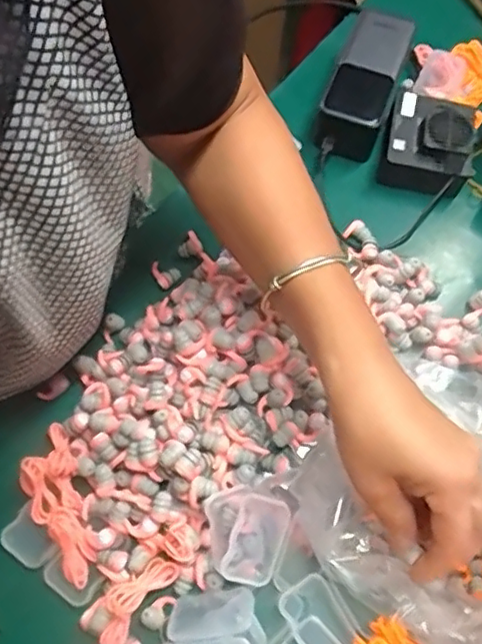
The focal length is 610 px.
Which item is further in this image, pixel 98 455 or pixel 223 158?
pixel 98 455

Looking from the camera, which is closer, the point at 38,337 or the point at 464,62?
the point at 38,337

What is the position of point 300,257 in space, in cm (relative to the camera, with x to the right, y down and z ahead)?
(3.4, -3.6, 34.2)

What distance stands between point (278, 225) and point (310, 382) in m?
0.131

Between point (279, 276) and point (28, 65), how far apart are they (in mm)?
166

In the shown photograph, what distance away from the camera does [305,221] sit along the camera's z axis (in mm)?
348

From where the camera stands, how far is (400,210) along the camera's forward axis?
52.7 centimetres

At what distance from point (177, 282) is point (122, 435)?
13.3 centimetres

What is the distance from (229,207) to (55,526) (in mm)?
235

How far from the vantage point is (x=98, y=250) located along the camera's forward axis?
33.6 cm

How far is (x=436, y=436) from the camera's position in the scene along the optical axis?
0.310 meters

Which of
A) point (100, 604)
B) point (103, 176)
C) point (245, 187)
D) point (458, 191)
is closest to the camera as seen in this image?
point (103, 176)

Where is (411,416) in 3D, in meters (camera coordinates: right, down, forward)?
(0.088, 0.049, 0.312)

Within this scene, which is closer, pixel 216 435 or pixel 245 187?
pixel 245 187

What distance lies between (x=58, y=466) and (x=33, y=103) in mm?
258

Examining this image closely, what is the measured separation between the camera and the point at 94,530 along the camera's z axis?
41.6cm

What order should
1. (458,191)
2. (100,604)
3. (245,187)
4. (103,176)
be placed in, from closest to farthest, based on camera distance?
(103,176) < (245,187) < (100,604) < (458,191)

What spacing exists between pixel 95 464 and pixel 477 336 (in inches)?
11.76

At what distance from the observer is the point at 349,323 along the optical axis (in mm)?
328

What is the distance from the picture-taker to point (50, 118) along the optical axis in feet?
0.848

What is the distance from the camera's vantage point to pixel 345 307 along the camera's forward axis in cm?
33.3

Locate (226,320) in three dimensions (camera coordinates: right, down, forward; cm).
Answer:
(-1.0, -0.1, 44.0)

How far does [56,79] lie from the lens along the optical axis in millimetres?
246
